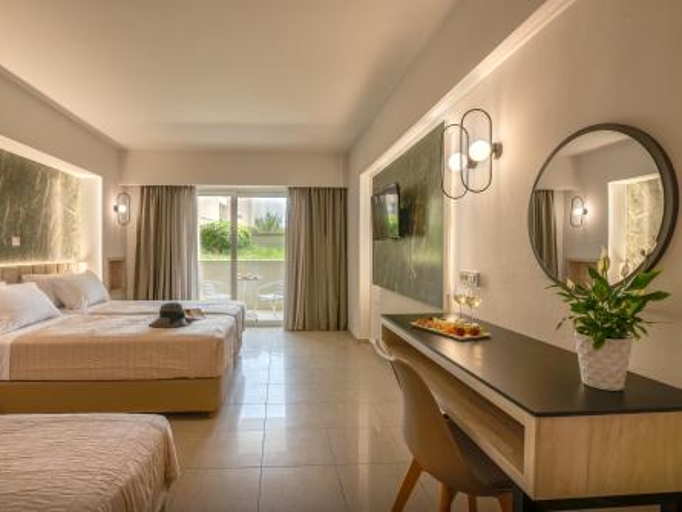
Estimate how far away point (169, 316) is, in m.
3.387
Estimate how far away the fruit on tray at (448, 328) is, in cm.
203.3
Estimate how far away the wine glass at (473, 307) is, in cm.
246.6
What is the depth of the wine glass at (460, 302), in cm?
270.4
